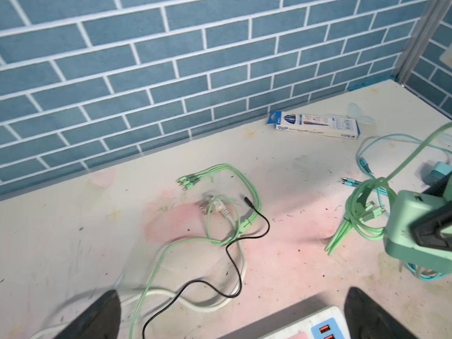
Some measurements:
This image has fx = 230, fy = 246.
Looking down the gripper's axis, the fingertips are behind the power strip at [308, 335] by 10 centimeters.
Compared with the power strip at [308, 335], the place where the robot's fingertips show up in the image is higher.
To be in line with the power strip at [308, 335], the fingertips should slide 10 centimeters right.
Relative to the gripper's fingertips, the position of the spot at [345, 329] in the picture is lower.
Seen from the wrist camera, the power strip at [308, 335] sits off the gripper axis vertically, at 22 centimeters down.
